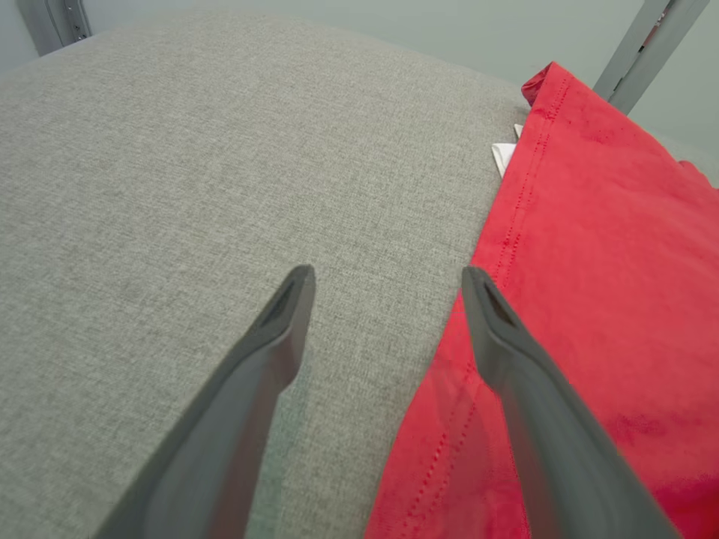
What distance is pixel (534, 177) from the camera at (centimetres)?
19.9
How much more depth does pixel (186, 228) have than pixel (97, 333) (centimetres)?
3.0
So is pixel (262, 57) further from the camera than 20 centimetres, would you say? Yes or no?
Yes.
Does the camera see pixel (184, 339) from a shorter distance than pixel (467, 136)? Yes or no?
Yes.
